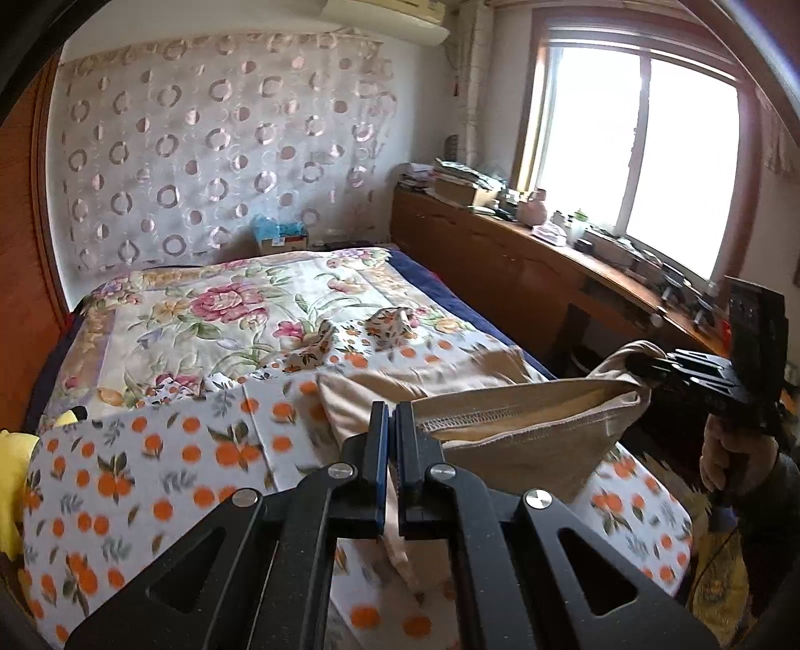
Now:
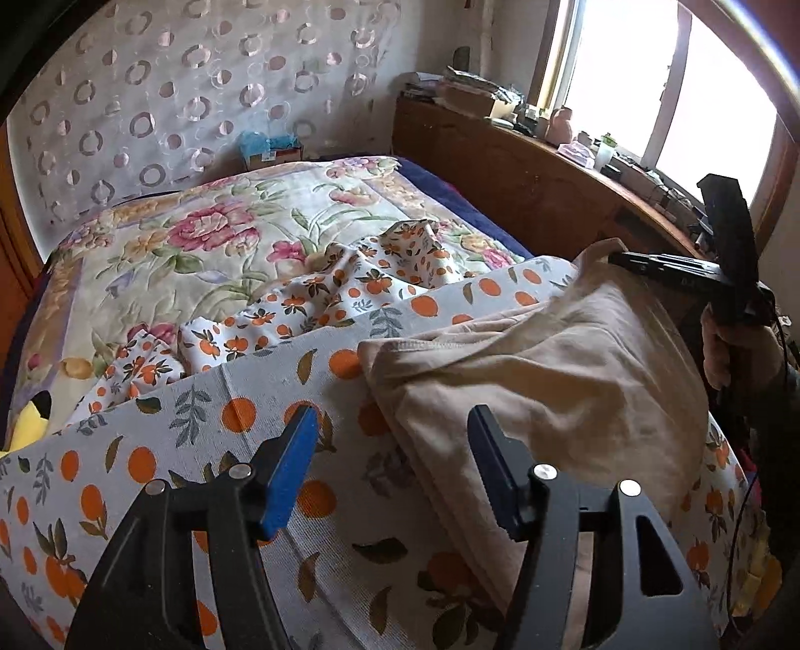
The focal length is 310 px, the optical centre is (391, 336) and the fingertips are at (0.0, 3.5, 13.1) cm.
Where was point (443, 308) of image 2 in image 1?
[372, 364]
